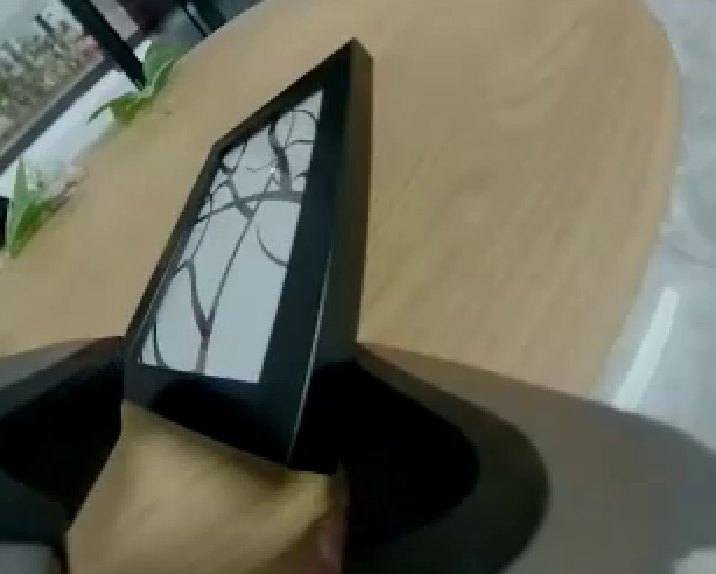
does the surface at (185, 316) sit closer to the lens than the surface at (68, 45) does
(1) No
(2) Yes

2

Find the distance between the surface at (173, 80) and the camera.
(1) 20 cm
(2) 32 cm

2

Is the surface at (220, 101) more in the foreground than the surface at (122, 493)?
(1) Yes
(2) No

2

quick check: the surface at (344, 152) or the surface at (138, 222) closer to cam?
(1) the surface at (344, 152)
(2) the surface at (138, 222)

1

Between the surface at (122, 493) and the surface at (185, 316), how far is it?
(1) 8 cm
(2) 25 cm
(3) 4 cm
(4) 14 cm

1

